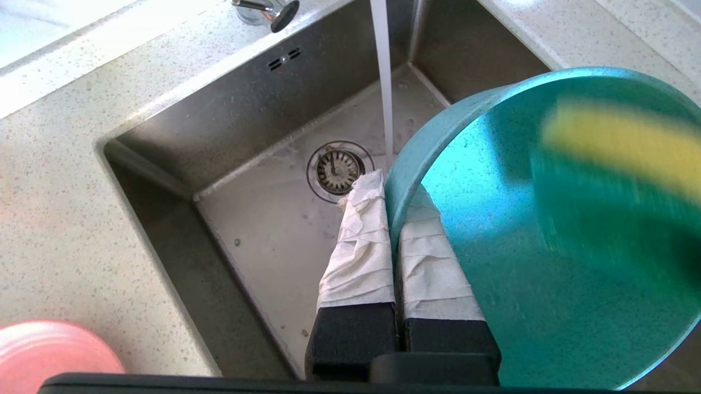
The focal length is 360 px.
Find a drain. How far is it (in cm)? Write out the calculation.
Position in the image: (342, 160)
Edges: (312, 189), (360, 146)
Size in pixels = sqrt((360 - 312)^2 + (189 - 146)^2) = 64 px
Physical size: about 11.3 cm
Distance = focal length * physical size / size in pixels = 360 * 11.3 / 64 = 63.6 cm
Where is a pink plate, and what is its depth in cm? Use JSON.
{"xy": [50, 348], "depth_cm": 32.1}
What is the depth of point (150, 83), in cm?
42.2
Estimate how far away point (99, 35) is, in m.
0.405
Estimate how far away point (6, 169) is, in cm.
38.4
